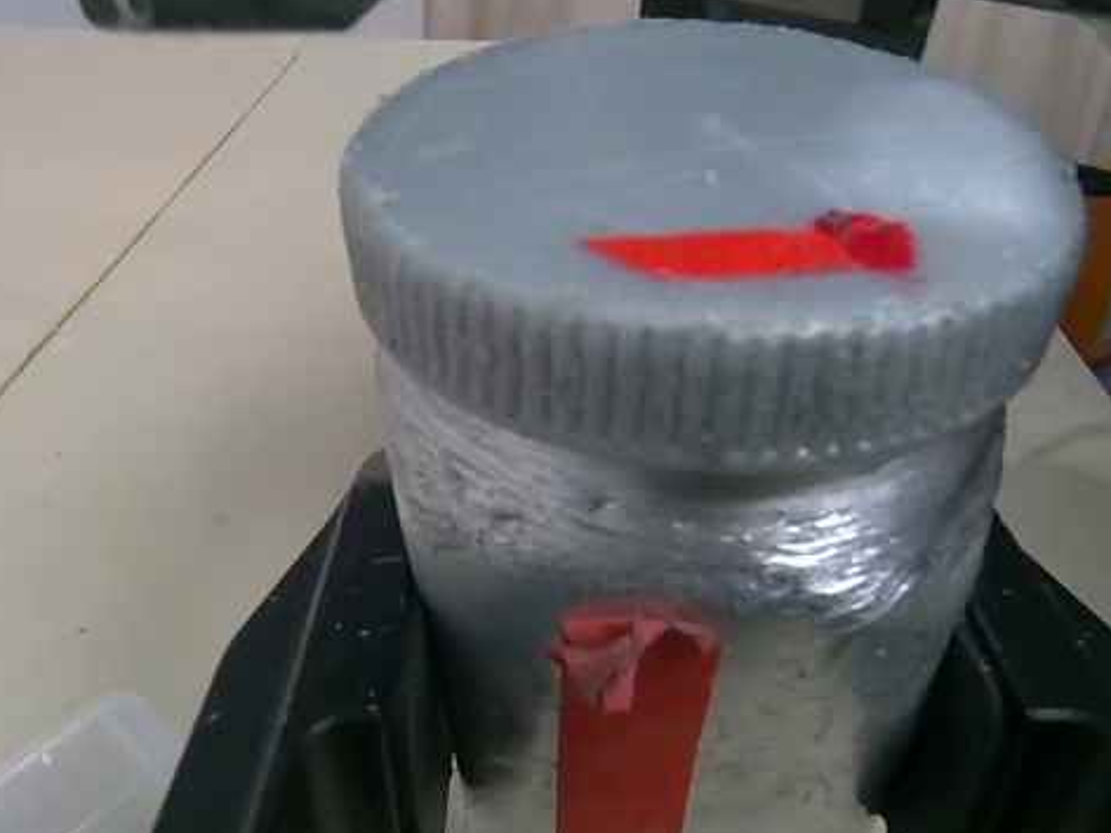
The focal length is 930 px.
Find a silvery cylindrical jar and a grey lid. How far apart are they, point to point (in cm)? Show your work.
Silvery cylindrical jar: at (622, 441), depth ≈ 5.1 cm
Grey lid: at (547, 142), depth ≈ 6.0 cm
Offset across the image ≈ 1.9 cm
Depth offset = 6.0 - 5.1 = 0.9 cm
Total distance = sqrt(offset across the image^2 + depth offset^2) = sqrt(1.9^2 + 0.9^2) = 2.1 cm
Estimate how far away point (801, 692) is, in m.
0.060
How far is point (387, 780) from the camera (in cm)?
6.2
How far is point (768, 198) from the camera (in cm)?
5.7
